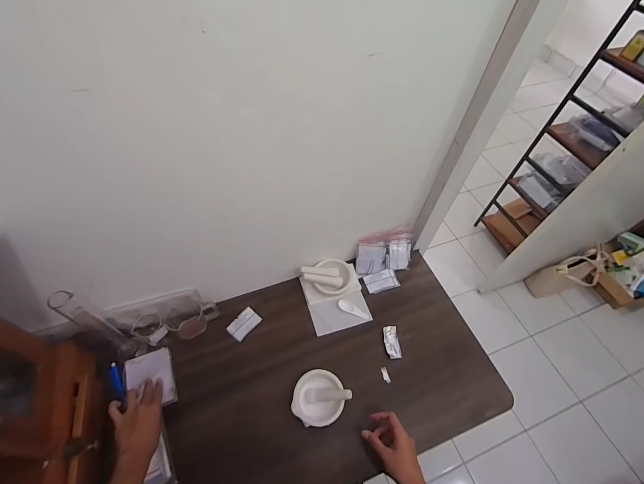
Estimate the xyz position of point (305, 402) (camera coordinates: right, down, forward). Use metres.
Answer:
(-0.034, 0.336, 0.663)

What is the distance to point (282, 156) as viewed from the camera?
0.70 m

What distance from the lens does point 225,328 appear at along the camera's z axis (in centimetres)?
76.0

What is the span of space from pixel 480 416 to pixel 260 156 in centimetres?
71.8

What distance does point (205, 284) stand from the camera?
2.347 ft

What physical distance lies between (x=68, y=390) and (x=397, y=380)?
0.64 m

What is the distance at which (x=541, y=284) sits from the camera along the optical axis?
1.71 meters

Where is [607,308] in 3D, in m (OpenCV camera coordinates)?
(1.534, 0.357, 1.701)

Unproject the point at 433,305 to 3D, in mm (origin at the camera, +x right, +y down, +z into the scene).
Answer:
(280, 160, 797)

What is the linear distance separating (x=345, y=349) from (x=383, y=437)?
0.19 m

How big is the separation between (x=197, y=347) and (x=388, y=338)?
44.4 cm

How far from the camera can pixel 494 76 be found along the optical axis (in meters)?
0.50

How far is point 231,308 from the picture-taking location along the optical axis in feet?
2.56

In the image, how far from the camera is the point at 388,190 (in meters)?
0.75

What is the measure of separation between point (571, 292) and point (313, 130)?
5.810ft

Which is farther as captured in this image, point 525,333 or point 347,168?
point 525,333

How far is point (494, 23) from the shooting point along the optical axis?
1.496 feet

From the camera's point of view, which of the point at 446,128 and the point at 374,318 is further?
the point at 374,318

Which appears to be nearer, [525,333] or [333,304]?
[333,304]

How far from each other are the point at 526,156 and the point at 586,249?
0.58 meters

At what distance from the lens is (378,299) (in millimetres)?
811

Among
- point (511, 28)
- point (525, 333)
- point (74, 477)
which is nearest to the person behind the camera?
point (511, 28)

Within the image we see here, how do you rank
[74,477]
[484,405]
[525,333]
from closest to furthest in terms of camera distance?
[74,477] < [484,405] < [525,333]
